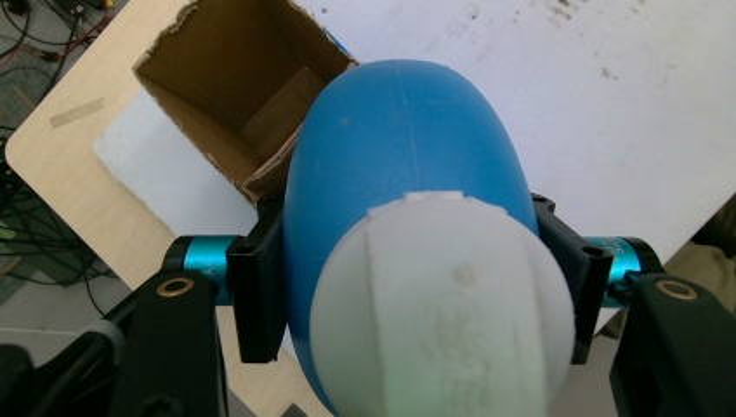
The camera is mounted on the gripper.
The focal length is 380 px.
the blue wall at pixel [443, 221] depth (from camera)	No blue wall in this image.
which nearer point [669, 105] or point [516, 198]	Point [516, 198].
